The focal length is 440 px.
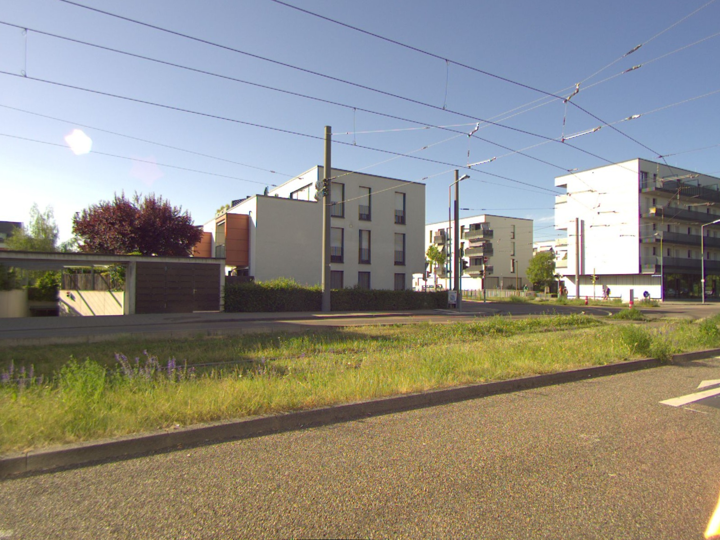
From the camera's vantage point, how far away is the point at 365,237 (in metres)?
31.5

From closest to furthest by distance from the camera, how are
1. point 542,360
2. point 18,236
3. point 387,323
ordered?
point 542,360
point 387,323
point 18,236

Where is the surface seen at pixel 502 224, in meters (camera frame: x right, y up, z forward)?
(24.78, 7.69, 79.03)

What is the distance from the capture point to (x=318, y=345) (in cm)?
1004

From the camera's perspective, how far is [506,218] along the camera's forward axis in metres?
79.5

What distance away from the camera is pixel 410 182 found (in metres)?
33.8

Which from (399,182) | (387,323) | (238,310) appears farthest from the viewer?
(399,182)

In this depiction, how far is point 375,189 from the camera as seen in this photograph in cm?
3181

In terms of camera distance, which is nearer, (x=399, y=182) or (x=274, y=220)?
(x=274, y=220)

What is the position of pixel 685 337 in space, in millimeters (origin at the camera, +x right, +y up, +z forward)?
(7299, -1468, 10396)

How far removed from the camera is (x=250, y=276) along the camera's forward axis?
23041mm

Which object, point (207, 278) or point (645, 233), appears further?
point (645, 233)

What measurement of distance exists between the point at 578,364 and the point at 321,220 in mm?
18700

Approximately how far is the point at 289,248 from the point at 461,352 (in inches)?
798

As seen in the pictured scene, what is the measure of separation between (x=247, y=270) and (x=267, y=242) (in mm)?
2139

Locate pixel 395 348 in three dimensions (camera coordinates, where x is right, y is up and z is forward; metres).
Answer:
(0.78, -1.70, 10.08)

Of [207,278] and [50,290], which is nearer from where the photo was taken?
[207,278]

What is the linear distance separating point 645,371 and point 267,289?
18.0 metres

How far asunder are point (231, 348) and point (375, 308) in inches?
638

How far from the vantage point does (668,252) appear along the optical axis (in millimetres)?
58770

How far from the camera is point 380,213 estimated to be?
32018 mm

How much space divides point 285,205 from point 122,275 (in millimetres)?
10205

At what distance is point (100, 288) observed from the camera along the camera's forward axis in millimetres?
25563
